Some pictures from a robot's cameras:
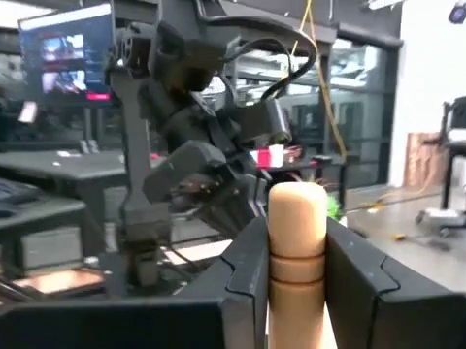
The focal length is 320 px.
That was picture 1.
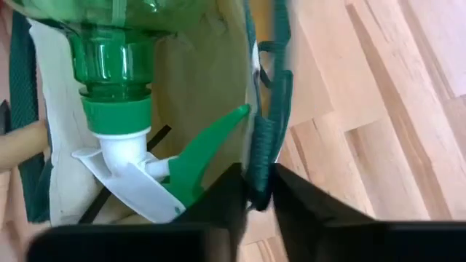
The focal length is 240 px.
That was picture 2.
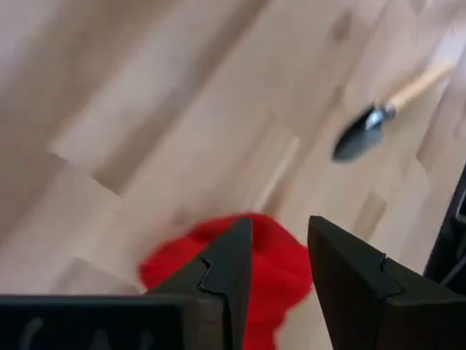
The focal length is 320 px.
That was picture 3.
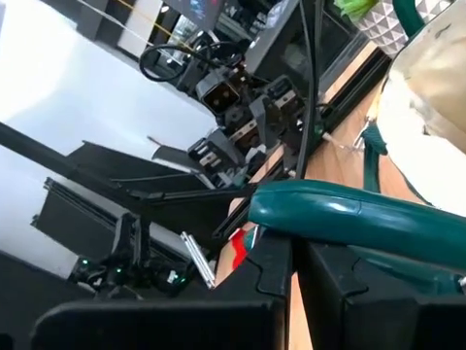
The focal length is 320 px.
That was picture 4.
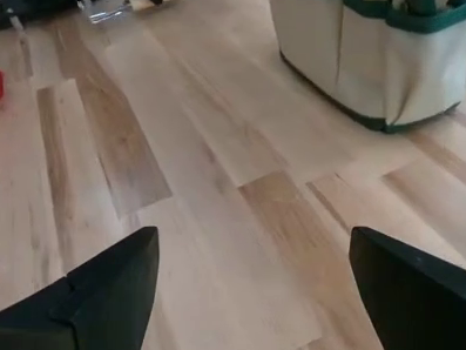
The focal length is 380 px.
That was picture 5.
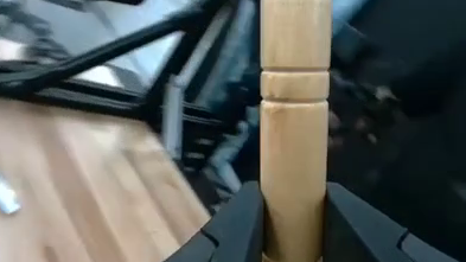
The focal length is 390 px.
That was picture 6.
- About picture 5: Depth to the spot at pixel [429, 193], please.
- Approximately 0.25 metres.
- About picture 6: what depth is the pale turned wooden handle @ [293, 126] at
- Approximately 0.09 metres.
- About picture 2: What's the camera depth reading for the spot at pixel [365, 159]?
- Approximately 0.22 metres.
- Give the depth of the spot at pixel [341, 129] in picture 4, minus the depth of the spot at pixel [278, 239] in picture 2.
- 0.33 metres.
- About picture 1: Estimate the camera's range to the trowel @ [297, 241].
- Approximately 0.08 metres.
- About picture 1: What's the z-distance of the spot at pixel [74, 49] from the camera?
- Approximately 1.14 metres.
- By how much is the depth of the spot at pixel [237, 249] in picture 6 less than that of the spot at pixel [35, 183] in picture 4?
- 2.97 metres.
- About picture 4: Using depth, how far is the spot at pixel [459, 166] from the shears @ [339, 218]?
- Approximately 0.11 metres.
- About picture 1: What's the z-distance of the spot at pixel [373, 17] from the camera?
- Approximately 4.56 metres.
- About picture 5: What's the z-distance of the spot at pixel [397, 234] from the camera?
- Approximately 0.24 metres.
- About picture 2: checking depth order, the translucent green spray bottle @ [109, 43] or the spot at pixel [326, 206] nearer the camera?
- The spot at pixel [326, 206].
